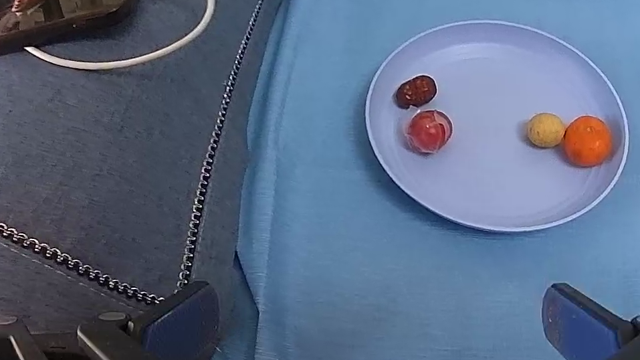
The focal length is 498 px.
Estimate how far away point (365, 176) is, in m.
0.360
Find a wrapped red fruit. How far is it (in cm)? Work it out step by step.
Pixel: (428, 132)
Edge pixels: (415, 150), (441, 113)
Apparent size = √((441 − 415)² + (150 − 113)²) = 45 px
Actual size ≈ 3.3 cm
Distance from the camera = focal length × actual size / apparent size = 498 × 3.3 / 45 = 36.5 cm
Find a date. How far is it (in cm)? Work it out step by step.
Pixel: (415, 92)
Edge pixels: (396, 102), (435, 83)
Apparent size = √((435 − 396)² + (102 − 83)²) = 43 px
Actual size ≈ 3.5 cm
Distance from the camera = focal length × actual size / apparent size = 498 × 3.5 / 43 = 40.5 cm
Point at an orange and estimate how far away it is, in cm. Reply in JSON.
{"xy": [587, 140], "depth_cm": 34.0}
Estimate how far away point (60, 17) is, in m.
0.234
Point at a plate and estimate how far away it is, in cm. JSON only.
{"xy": [464, 202], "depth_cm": 34.3}
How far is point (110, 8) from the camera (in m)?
0.238
